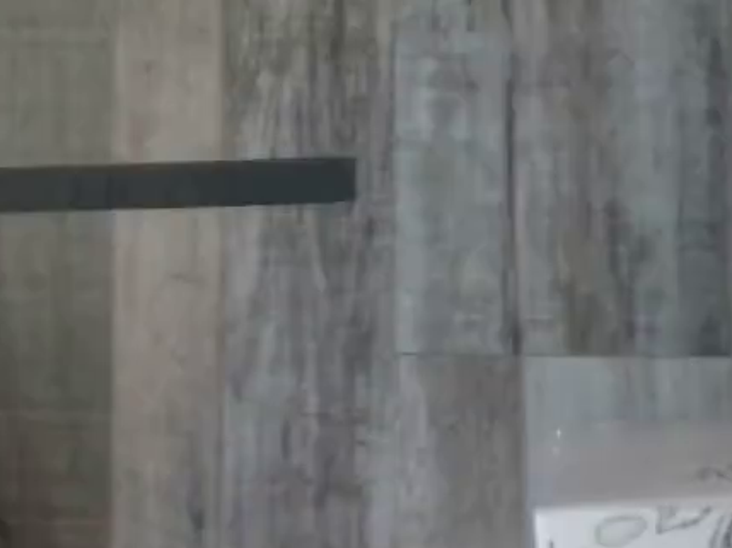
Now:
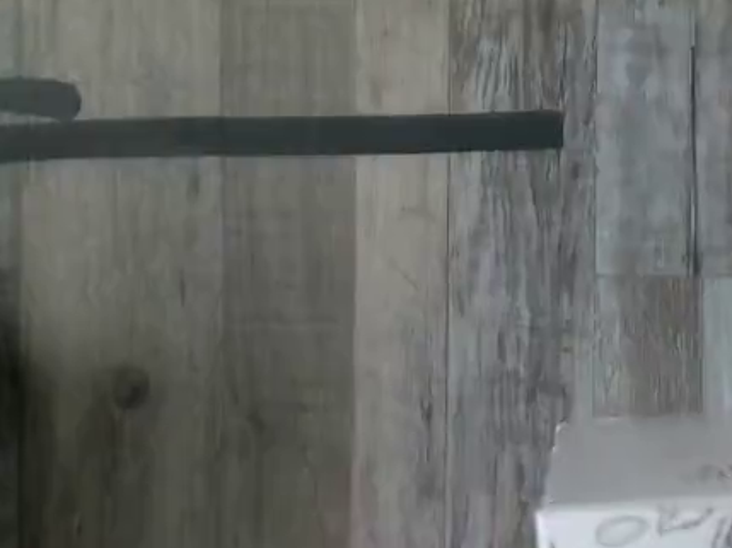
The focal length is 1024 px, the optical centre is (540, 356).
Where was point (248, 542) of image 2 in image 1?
out of view
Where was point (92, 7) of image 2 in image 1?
out of view
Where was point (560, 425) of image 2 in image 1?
[354, 534]
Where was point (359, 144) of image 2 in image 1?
[118, 198]
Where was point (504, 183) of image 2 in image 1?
[287, 242]
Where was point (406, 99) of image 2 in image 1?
[173, 145]
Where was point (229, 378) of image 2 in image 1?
out of view
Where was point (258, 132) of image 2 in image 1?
[3, 186]
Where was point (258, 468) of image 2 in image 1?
out of view
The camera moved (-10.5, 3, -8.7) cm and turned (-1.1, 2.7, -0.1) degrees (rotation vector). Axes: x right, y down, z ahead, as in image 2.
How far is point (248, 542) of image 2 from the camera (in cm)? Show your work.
Match in image 1: out of view, so can't triangulate
Depth ≈ 50.9 cm
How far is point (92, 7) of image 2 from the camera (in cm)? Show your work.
Match in image 1: out of view, so can't triangulate
Depth ≈ 50.9 cm
